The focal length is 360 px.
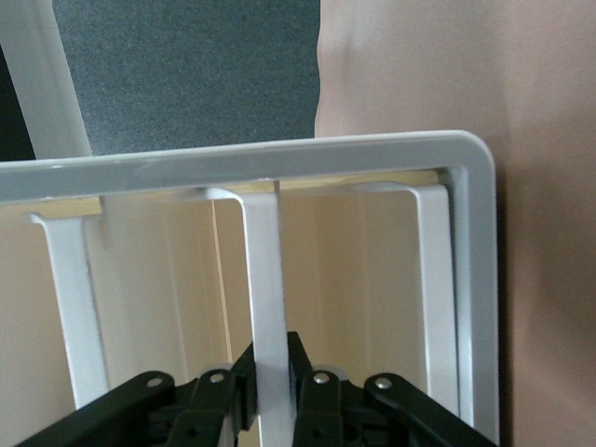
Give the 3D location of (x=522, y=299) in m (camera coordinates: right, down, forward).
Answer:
(0.081, 0.026, 0.131)

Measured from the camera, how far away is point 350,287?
231mm

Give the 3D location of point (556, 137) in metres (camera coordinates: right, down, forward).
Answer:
(0.078, -0.028, 0.110)

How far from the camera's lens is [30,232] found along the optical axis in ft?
0.61

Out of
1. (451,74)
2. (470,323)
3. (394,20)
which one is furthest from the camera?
(394,20)

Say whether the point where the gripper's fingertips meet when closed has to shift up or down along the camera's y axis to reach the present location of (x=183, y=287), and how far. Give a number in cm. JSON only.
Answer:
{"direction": "up", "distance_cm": 2.9}

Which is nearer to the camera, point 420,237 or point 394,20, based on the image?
point 420,237

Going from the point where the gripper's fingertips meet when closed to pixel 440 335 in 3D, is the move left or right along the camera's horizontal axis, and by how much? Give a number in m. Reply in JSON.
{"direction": "right", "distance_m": 0.066}

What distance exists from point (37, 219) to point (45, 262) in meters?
0.10

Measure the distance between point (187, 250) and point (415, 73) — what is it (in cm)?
16.5

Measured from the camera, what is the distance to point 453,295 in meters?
0.14

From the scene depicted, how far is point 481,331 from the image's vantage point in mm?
138

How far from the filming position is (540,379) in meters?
0.12

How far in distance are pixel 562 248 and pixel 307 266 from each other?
0.526 feet

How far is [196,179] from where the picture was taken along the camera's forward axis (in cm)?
11.6

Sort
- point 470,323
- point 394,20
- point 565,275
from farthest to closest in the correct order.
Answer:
point 394,20 > point 470,323 > point 565,275

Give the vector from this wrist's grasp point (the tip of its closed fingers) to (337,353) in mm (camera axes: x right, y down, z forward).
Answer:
(36, 27, 92)

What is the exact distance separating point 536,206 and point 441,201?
3.0cm

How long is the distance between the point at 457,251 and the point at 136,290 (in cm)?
13.2

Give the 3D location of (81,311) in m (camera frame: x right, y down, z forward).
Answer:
(-0.075, 0.029, 0.123)

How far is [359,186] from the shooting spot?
0.463 ft

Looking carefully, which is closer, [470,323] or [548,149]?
[548,149]

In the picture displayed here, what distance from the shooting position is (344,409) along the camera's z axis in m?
0.10

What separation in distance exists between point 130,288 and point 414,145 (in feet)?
0.41

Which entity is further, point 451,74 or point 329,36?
point 329,36

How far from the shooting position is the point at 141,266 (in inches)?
6.16

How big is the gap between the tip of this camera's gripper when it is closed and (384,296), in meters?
0.07
